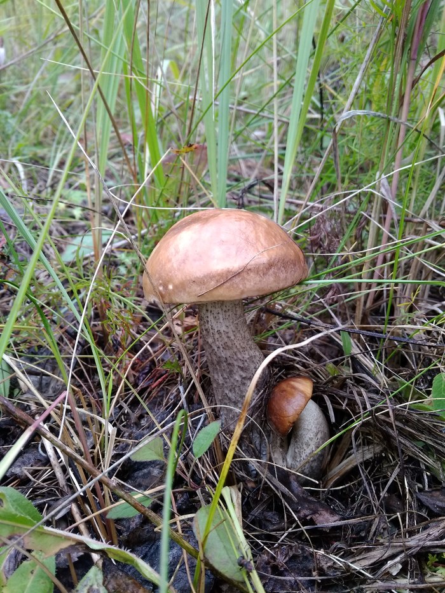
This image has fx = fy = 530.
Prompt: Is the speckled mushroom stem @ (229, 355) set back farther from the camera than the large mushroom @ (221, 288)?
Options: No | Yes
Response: Yes

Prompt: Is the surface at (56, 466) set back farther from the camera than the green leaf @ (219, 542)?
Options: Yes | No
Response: Yes

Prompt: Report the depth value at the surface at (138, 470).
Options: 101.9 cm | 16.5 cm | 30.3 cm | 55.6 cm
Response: 30.3 cm

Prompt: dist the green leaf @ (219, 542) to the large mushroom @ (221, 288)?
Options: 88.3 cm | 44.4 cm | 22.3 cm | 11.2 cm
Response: 11.2 cm

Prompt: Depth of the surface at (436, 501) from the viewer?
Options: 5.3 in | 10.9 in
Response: 10.9 in

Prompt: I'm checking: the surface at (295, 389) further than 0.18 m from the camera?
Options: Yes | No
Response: Yes

